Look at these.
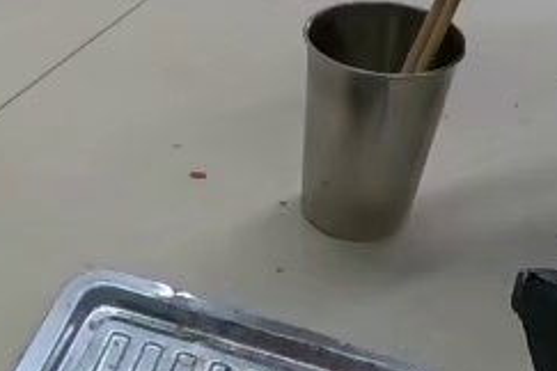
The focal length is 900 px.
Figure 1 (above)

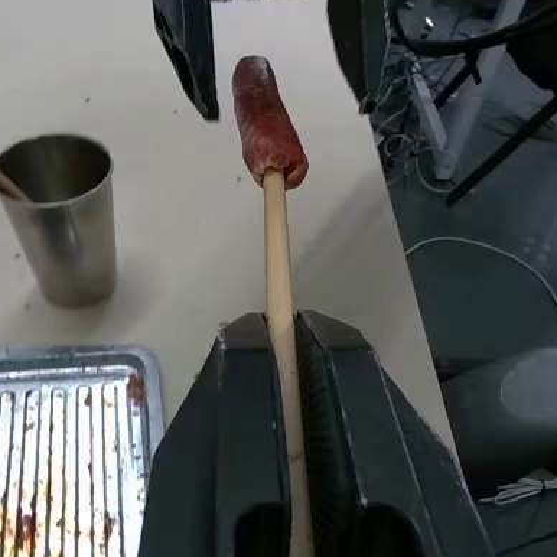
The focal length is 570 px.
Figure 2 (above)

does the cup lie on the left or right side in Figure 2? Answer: left
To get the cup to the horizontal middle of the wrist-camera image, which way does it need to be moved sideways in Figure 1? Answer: left
